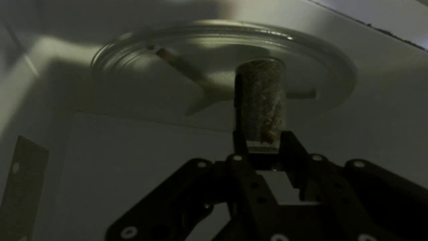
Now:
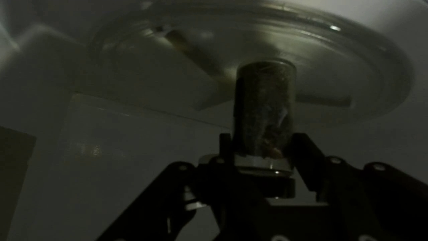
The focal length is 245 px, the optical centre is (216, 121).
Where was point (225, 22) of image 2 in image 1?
[202, 39]
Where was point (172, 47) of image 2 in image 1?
[162, 62]
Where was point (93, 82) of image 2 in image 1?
[94, 97]
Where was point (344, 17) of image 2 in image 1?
[290, 28]
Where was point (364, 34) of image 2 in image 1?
[308, 40]
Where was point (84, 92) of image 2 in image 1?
[85, 107]
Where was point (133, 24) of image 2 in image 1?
[130, 45]
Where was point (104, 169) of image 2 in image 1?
[107, 177]
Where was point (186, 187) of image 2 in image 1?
on the gripper
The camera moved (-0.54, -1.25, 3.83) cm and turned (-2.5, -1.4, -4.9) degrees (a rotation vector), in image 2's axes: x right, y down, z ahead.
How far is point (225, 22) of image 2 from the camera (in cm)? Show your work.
Match in image 1: (202, 39)
Lens distortion: small
Without the rotation = (202, 39) rotated by (2.5, 1.4, 4.9) degrees = (215, 26)
Shift in x = 215 - 225 = -10 px
Pixels from centre = 215 - 216 = -1 px
Depth = (focal length · move right - pixels from centre · move ahead) / shift = (245 · (-0.54) - (-1) · 3.83) / (-10) = (-132.3 - (-3.83)) / (-10) = -128.47 / (-10) = 12.8 cm
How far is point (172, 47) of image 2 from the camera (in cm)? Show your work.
Match in image 1: (162, 62)
Lens distortion: small
Without the rotation = (162, 62) rotated by (2.5, 1.4, 4.9) degrees = (173, 47)
Shift in x = 173 - 172 = 1 px, too small to triangulate
Estimated depth ≈ 17.2 cm
